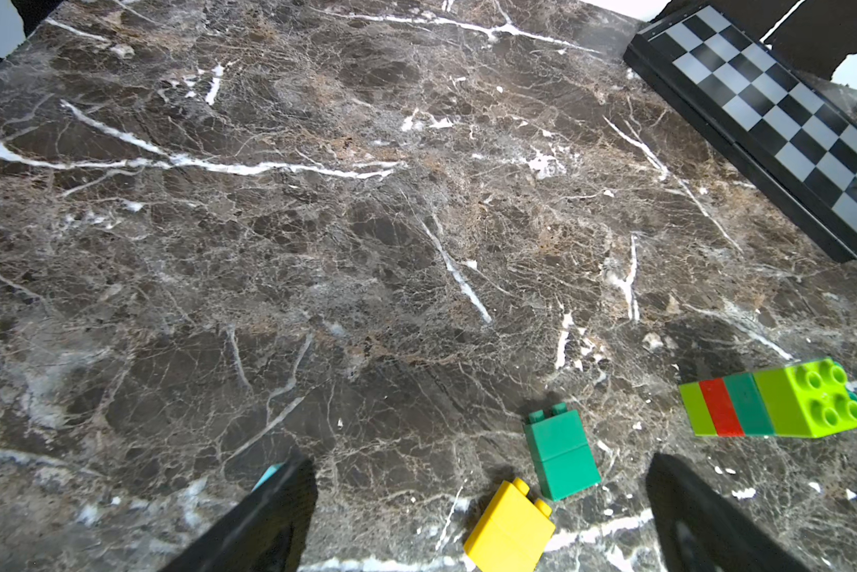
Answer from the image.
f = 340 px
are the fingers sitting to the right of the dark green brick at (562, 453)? no
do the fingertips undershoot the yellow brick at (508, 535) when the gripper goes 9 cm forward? no
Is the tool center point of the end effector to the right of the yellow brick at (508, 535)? no
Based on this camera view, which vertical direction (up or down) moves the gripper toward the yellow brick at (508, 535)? down
